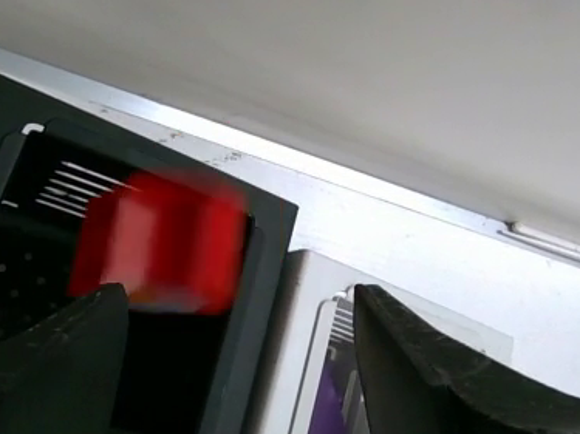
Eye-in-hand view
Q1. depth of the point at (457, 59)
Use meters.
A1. 0.286 m.

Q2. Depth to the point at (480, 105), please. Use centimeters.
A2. I'd say 32.6 cm.

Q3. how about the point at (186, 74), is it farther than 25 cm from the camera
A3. Yes.

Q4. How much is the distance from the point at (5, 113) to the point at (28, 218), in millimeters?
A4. Best guess: 107 mm.

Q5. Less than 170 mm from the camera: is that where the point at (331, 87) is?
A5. No.

